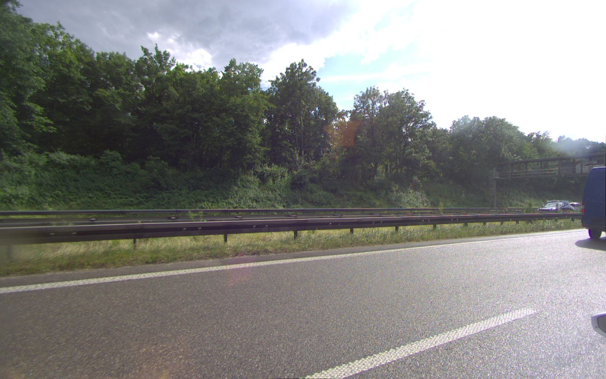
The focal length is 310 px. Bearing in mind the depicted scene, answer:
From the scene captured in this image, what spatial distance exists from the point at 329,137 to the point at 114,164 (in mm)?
32624

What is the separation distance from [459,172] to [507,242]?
53057 millimetres

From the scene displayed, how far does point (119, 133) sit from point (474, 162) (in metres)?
56.9

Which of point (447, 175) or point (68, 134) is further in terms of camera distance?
point (447, 175)

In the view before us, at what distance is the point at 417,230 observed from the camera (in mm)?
10659

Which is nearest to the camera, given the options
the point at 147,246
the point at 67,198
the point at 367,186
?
the point at 147,246

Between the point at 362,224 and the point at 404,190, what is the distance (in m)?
41.0

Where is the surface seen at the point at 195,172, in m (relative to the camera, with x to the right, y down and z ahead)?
(-11.86, -1.97, 33.58)

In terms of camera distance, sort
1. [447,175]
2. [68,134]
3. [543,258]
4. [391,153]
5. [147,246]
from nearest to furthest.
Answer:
[147,246]
[543,258]
[68,134]
[391,153]
[447,175]

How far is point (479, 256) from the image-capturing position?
754cm

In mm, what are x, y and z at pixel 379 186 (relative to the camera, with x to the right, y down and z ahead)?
(11002, -711, 45977)

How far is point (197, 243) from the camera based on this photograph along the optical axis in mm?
7098

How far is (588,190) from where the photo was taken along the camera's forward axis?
427 inches

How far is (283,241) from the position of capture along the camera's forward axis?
8023mm

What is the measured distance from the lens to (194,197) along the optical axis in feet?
100

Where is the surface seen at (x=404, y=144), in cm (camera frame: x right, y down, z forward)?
(1623, -740, 5112)

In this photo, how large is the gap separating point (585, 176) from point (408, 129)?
3811 centimetres

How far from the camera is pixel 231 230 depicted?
7.50 metres

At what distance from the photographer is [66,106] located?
34.5 m

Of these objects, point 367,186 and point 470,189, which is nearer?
point 367,186

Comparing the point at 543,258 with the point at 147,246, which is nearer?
the point at 147,246

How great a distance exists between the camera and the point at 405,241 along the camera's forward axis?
971 cm

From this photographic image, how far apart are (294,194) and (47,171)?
76.4 feet
